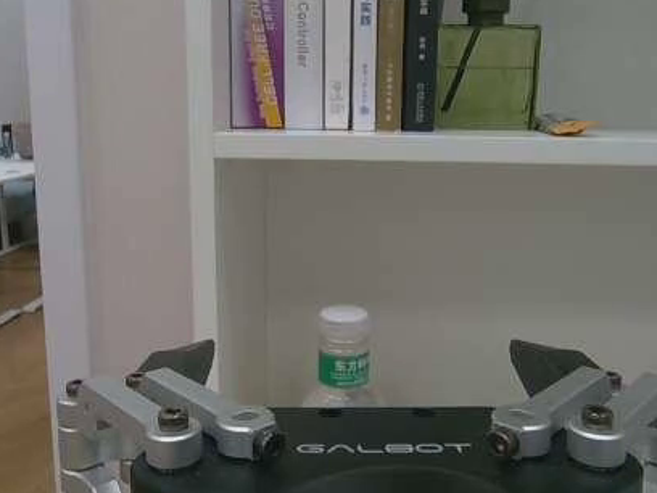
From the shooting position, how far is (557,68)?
0.648 metres

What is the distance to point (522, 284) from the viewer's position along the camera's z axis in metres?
0.703

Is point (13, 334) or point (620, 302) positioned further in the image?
point (13, 334)

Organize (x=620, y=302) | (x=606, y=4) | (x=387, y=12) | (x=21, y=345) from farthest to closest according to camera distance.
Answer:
(x=21, y=345)
(x=620, y=302)
(x=606, y=4)
(x=387, y=12)

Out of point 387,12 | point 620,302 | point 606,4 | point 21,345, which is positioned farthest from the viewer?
point 21,345

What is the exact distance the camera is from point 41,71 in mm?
675

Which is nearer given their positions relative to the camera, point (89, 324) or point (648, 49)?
point (648, 49)

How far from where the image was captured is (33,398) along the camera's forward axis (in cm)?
232.7

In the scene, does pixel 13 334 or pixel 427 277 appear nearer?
pixel 427 277

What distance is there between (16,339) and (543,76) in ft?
9.187

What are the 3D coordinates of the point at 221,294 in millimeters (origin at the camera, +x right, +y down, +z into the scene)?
(-82, 36, 490)

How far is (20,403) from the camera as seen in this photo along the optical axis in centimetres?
230.1

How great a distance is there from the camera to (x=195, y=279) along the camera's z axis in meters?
0.469

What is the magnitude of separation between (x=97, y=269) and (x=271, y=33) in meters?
0.387

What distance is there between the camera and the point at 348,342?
1.625 ft

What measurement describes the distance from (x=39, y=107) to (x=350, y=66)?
39.2 cm

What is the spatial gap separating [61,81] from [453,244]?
0.462 metres

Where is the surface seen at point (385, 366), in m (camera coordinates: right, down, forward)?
(0.065, 0.136, 0.734)

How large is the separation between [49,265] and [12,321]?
262.5cm

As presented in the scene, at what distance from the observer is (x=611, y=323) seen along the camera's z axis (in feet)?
2.326

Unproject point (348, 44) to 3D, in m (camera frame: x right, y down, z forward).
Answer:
(0.015, -0.155, 0.475)

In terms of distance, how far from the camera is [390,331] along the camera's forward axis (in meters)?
0.723

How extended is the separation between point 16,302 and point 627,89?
10.933ft
